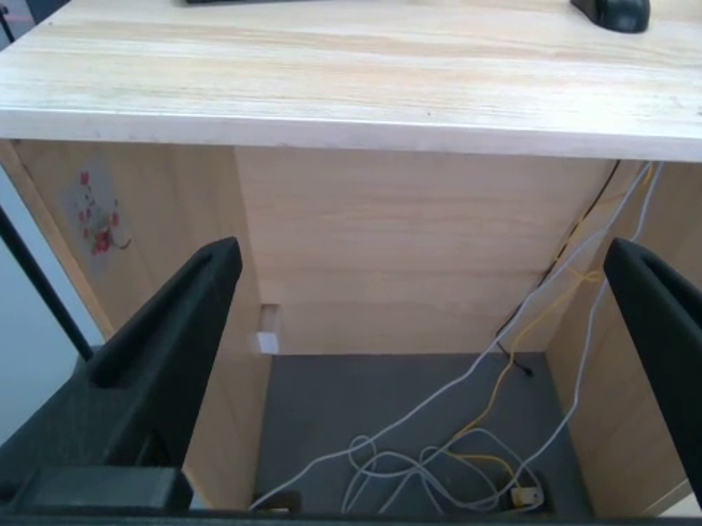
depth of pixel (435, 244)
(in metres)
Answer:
1.00
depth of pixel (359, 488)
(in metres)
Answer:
1.05
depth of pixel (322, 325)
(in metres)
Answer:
1.18
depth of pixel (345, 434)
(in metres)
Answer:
1.13
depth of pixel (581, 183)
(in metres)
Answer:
0.89
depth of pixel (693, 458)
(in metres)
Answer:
0.09
